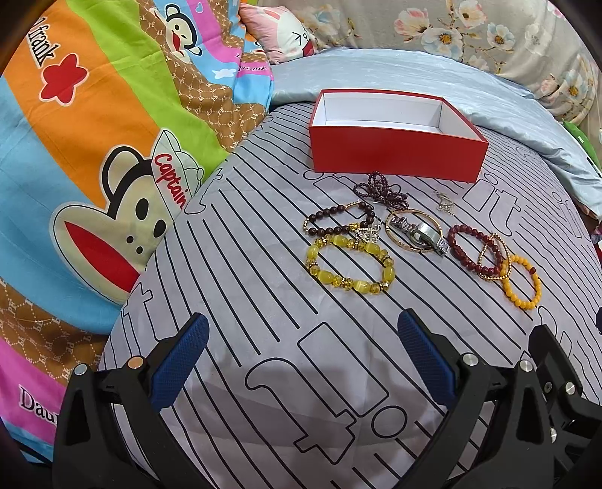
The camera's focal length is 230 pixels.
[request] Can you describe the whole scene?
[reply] Several pieces of jewellery, mostly beaded bracelets, are laid out on a striped grey cloth in front of an open box. A colourful cartoon-print fabric is on the left, and a light blue cloth and floral fabric are at the back. Dark gripper fingers with blue pads reach in from the bottom.
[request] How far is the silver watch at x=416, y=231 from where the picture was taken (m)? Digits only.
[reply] 0.200
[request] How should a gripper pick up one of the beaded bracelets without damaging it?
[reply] Grip it gently and lift it slowly, so the string holding the beads isn't strained.
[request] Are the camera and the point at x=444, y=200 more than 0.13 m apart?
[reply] Yes
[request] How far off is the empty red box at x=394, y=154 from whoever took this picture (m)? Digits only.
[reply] 0.242
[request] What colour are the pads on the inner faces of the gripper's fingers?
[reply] The pads are dark blue.
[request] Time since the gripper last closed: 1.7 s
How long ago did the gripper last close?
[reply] 1.7 seconds ago
